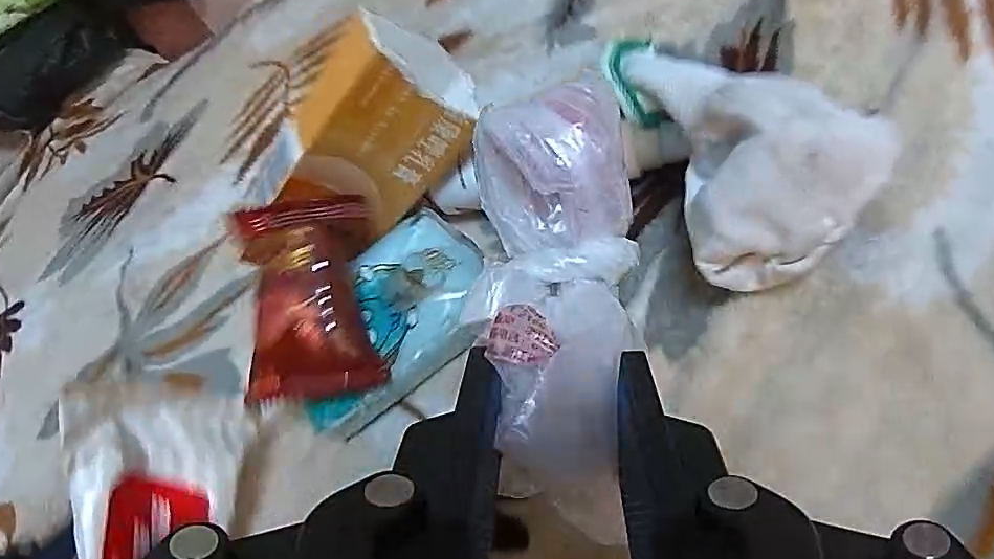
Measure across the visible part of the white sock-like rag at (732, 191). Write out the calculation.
Physical size ≈ 6.0 cm
Edge pixels: (712, 285), (759, 72)
Apparent size = √((759 - 712)² + (285 - 72)²) = 218 px
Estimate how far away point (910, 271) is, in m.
0.165
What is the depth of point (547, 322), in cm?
12.1
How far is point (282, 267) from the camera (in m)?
0.196
